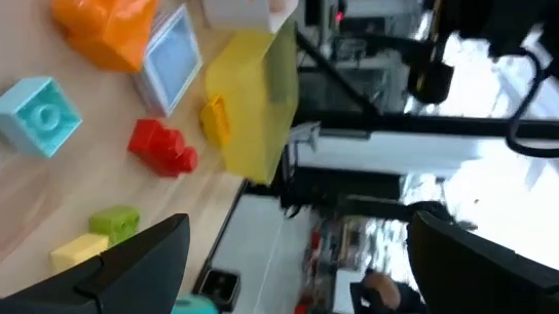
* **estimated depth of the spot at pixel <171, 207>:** 13.9 in
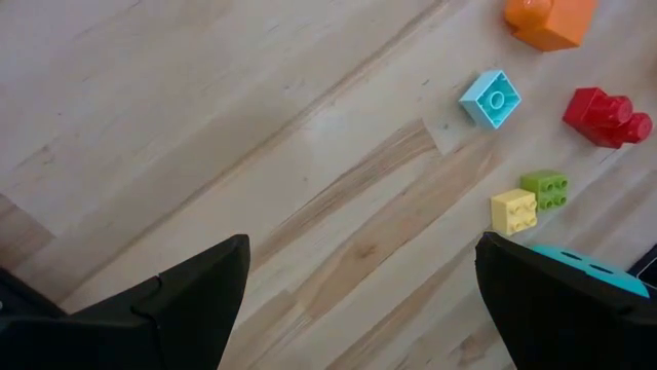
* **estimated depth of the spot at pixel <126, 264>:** 8.8 in
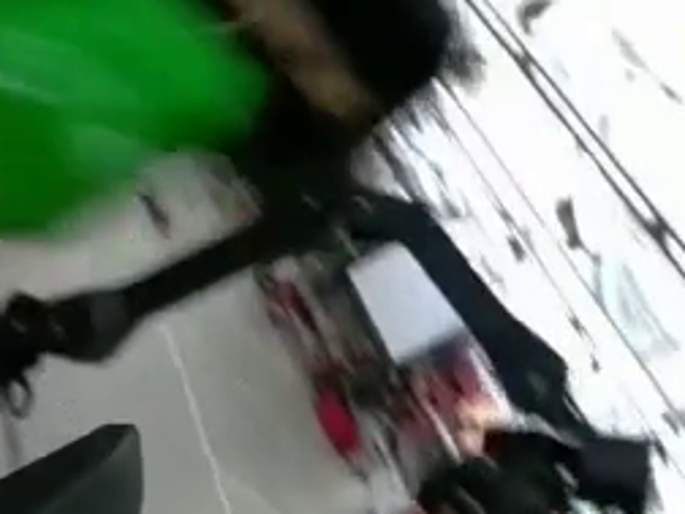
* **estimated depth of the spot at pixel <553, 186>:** 149.9 in
